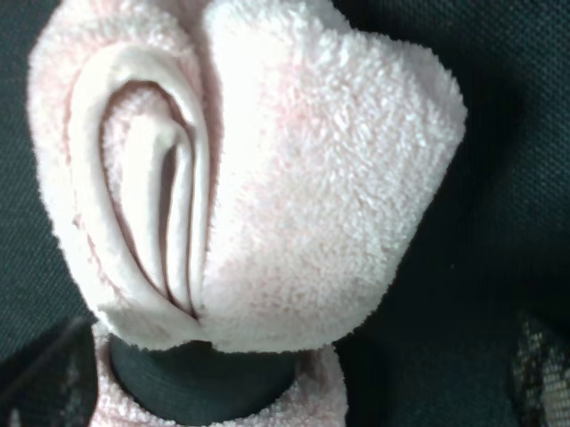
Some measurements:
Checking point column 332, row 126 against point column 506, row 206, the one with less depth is point column 332, row 126.
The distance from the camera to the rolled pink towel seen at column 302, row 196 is 105 millimetres.
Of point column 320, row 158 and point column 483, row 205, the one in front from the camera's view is point column 320, row 158.
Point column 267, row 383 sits 148 millimetres from the camera.
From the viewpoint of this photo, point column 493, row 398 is 197 millimetres away.
